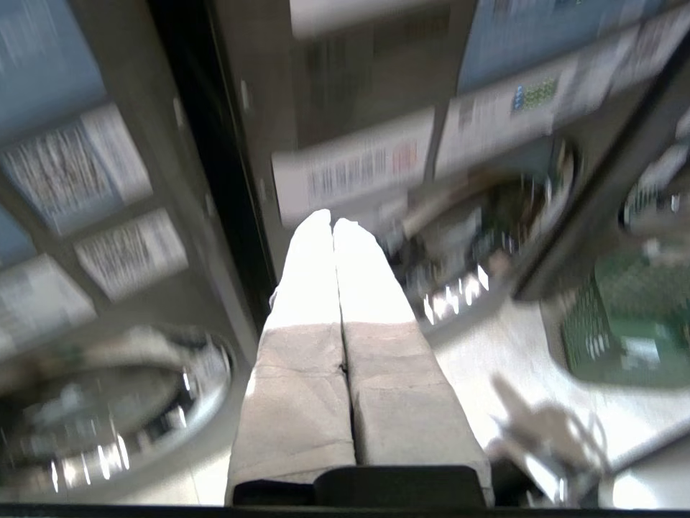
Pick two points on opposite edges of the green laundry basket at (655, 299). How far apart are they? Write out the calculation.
Actual size ≈ 37.4 cm
Opposite edges: (655, 245), (655, 386)
Size in the image = 386 - 245 = 141 px
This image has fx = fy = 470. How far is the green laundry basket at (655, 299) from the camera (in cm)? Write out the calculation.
Distance = focal length · actual size / size in the image = 470 · 37.4 / 141 = 124.7 cm
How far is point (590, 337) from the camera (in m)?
1.268
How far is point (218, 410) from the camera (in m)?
0.880
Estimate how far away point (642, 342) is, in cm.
116.7
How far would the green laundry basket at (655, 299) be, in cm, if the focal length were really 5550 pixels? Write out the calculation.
Distance = focal length · actual size / size in the image = 5550 · 37.4 / 141 = 1472.1 cm
